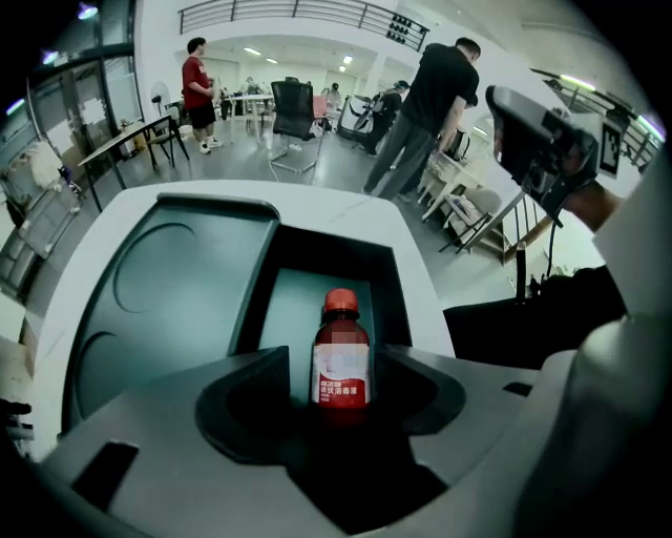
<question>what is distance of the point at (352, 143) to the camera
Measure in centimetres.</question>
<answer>Roughly 288.2 centimetres from the viewpoint.</answer>
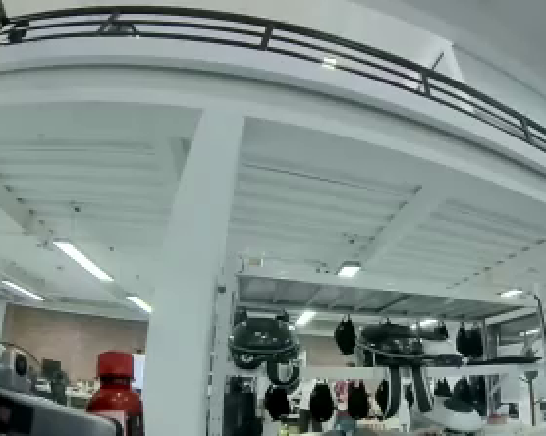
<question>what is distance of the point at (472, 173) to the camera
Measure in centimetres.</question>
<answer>Roughly 170.4 centimetres from the viewpoint.</answer>
